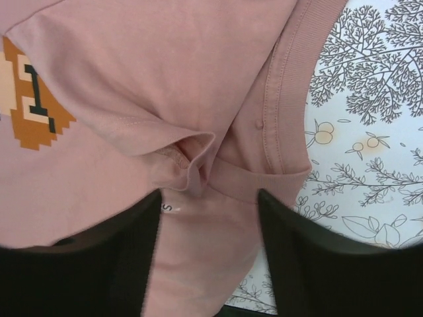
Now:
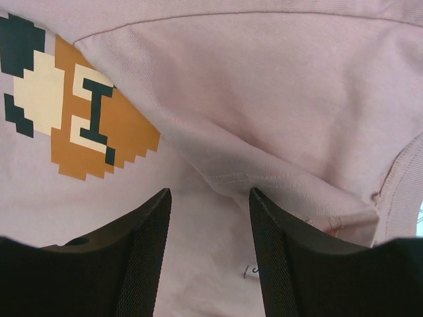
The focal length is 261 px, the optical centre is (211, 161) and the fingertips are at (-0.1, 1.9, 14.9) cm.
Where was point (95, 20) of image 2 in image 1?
[13, 13]
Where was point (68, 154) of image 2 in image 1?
[24, 130]
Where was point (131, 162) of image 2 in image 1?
[66, 127]
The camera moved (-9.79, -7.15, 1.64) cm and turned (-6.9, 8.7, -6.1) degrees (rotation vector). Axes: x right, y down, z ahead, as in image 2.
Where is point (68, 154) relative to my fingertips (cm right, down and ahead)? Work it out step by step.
In image 1: (24, 130)
Lens distortion: small
With the camera's turn undone = (24, 130) rotated by (6.9, -8.7, 6.1) degrees = (-44, 65)
Parallax in x = -44 - 68 = -112 px
Pixels from centre = -44 - 211 = -255 px
Depth = (focal length × move right - pixels from centre × move ahead) / parallax = (261 × (-9.79) - (-255) × 1.64) / (-112) = (-2555.19 - (-418.2)) / (-112) = -2136.99 / (-112) = 19.1 cm
Right of the camera = (x - centre x) × depth / focal length = (68 - 211) × 19.1 / 261 = -10.5 cm
Down from the camera = (y - centre y) × depth / focal length = (154 - 161) × 19.1 / 261 = -0.5 cm
From the fingertips = (right, down, depth) - fingertips = (-10.5, -0.5, 19.1) - (-0.1, 1.9, 14.9) = (-10.4, -2.4, 4.2) cm
Is that point where the fingertips would close? no
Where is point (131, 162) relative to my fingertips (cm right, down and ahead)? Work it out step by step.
In image 1: (66, 127)
Lens distortion: small
With the camera's turn undone = (66, 127) rotated by (6.9, -8.7, 6.1) degrees = (11, 69)
Parallax in x = 11 - 131 = -120 px
Pixels from centre = 11 - 211 = -200 px
Depth = (focal length × move right - pixels from centre × move ahead) / parallax = (261 × (-9.79) - (-200) × 1.64) / (-120) = (-2555.19 - (-328)) / (-120) = -2227.19 / (-120) = 18.6 cm
Right of the camera = (x - centre x) × depth / focal length = (131 - 211) × 18.6 / 261 = -5.7 cm
Down from the camera = (y - centre y) × depth / focal length = (162 - 161) × 18.6 / 261 = 0.1 cm
From the fingertips = (right, down, depth) - fingertips = (-5.7, 0.1, 18.6) - (-0.1, 1.9, 14.9) = (-5.6, -1.8, 3.7) cm
Is that point where the fingertips would close? no
